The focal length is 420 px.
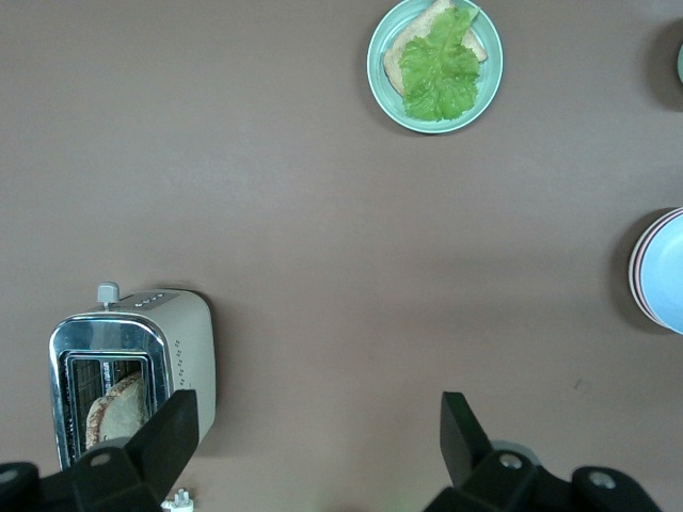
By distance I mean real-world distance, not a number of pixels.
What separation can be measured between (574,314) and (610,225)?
15.1 centimetres

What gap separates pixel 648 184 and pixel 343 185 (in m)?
0.476

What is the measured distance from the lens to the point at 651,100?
62.4 cm

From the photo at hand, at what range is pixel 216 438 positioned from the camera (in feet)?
2.300

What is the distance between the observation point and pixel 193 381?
0.582 metres

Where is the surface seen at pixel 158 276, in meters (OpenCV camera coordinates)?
(-0.303, 0.026, 0.669)

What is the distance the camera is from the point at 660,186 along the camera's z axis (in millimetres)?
639

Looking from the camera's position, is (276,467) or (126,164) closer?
(126,164)

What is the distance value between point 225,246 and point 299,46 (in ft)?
1.078

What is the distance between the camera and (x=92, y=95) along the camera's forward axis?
636mm

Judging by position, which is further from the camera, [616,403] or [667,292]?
[616,403]

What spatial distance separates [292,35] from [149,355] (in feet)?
1.635

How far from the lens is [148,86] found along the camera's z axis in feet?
2.079

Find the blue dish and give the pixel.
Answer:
(668, 271)

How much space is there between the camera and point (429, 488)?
70.5 cm

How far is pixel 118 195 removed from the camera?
654mm

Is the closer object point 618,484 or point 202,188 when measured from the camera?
point 618,484

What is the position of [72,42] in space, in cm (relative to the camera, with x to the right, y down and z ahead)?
(-41.7, -33.4, 62.8)
